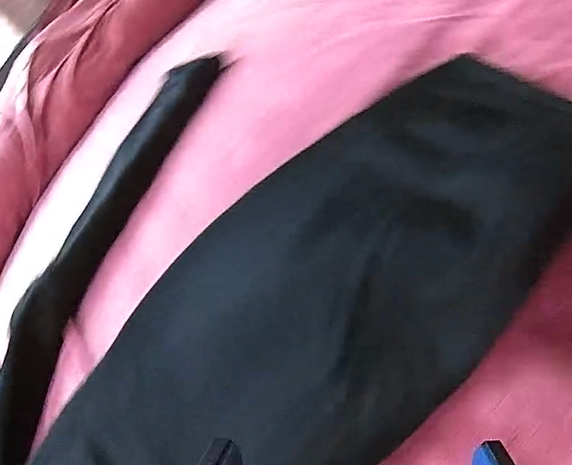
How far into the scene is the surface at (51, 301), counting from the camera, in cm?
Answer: approximately 35.4 centimetres
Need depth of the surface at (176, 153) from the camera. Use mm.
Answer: approximately 395 millimetres
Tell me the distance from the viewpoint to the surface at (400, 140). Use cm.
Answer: approximately 19.4 centimetres
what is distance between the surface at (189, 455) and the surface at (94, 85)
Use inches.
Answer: approximately 38.6 inches
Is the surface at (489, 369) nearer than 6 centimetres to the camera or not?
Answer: no
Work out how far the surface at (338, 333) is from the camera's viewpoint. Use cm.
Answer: approximately 15.6 centimetres
